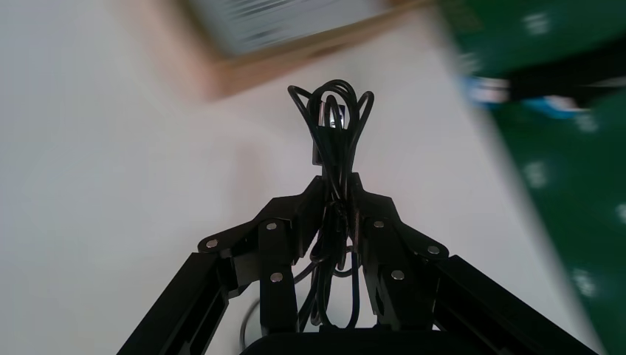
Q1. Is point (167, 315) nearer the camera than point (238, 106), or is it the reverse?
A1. point (167, 315)

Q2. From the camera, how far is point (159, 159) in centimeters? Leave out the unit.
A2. 21.8

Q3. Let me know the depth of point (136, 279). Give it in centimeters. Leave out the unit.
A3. 20.5

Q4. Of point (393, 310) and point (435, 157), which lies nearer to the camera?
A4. point (393, 310)

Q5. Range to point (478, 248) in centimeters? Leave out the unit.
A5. 33.8

